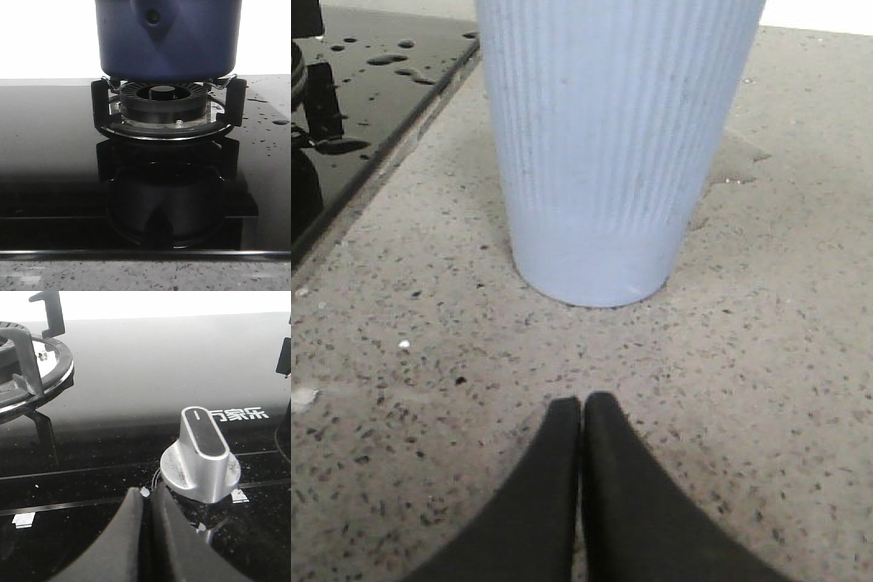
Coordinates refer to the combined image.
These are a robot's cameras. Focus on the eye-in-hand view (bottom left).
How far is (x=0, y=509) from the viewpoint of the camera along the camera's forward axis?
0.160 m

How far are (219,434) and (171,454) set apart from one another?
32 millimetres

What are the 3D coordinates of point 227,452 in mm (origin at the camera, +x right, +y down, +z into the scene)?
(36, 7, 132)

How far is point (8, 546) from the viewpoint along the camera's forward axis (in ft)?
0.463

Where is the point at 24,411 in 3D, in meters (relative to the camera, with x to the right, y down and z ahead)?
(-0.096, -0.020, 0.236)

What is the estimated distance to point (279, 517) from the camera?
0.154 meters

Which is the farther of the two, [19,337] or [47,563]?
[19,337]

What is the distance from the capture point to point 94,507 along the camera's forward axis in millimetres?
160

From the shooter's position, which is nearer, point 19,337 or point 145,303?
point 19,337

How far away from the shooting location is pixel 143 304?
0.538 meters

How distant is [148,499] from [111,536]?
0.140ft

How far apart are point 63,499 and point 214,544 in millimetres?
82

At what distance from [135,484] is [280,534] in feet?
0.254

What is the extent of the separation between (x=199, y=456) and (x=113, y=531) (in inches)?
2.73

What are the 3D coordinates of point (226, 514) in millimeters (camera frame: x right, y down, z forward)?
(41, 40, 154)

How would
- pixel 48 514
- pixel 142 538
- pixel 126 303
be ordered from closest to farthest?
1. pixel 142 538
2. pixel 48 514
3. pixel 126 303

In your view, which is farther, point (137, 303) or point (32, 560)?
point (137, 303)

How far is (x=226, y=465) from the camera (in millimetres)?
135

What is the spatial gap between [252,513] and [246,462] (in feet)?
0.130

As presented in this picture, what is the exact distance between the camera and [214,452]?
13.3 centimetres

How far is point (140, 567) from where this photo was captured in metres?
0.075

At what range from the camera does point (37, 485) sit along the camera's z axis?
0.570 feet

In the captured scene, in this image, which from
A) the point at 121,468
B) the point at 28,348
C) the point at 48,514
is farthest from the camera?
the point at 28,348
